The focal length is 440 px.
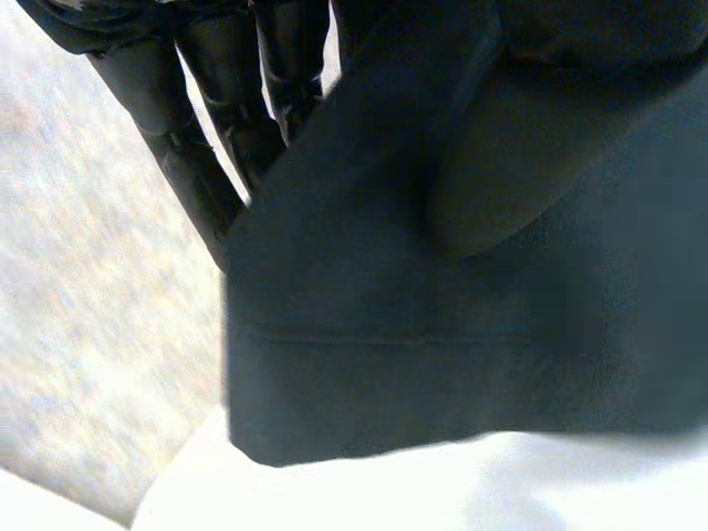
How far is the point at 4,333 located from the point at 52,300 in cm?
5.9

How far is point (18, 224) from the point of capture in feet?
1.610

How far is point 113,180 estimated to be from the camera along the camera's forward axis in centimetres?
52.8

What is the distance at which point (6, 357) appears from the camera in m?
0.497

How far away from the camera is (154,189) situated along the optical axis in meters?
0.548

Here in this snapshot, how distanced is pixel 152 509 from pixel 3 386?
23.0 cm

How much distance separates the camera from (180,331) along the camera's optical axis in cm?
57.6

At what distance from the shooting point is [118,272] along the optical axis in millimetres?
539

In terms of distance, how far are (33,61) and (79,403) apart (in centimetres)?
40.3

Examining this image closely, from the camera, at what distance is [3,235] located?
48.6 cm

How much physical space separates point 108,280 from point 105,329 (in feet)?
0.201

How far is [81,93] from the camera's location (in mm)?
506

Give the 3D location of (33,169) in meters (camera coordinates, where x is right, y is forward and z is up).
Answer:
(-0.368, 0.493, 0.114)

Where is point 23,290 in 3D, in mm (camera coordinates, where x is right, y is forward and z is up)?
(-384, 498, -25)
